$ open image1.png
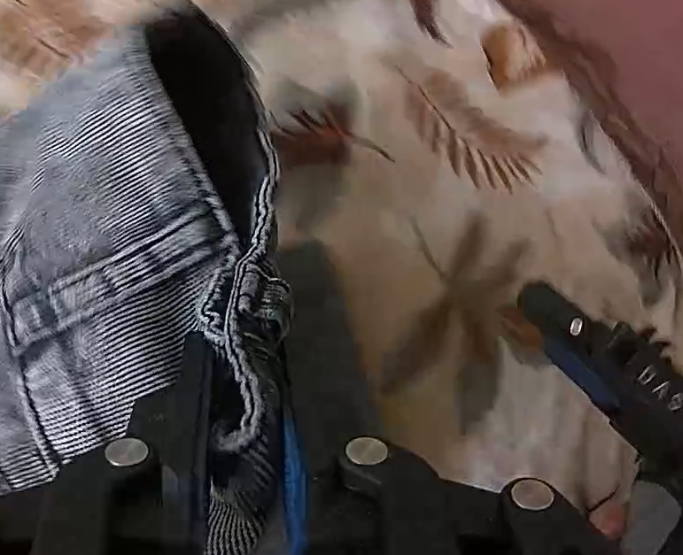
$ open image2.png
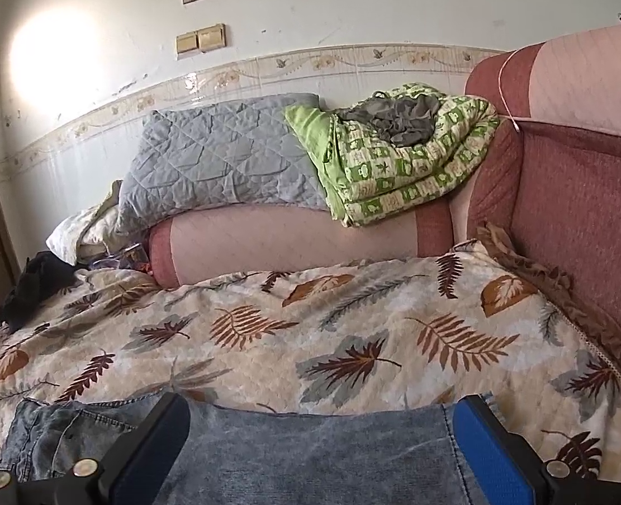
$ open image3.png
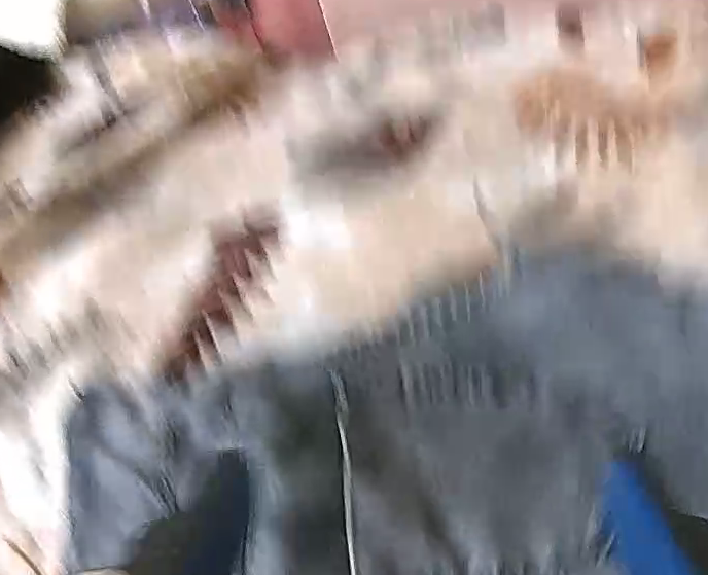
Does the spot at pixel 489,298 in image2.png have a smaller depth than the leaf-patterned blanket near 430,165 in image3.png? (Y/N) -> N
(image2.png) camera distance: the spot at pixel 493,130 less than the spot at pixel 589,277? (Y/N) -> N
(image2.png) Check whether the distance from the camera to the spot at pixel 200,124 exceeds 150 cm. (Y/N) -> N
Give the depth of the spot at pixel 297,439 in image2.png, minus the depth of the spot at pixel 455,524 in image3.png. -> 9.1 cm
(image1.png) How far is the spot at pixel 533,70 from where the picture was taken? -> 57.1 cm
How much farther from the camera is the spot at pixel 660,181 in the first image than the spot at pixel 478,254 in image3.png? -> 14.3 cm
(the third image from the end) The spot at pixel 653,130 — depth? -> 57.3 cm
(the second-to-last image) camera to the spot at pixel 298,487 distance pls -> 26.9 cm
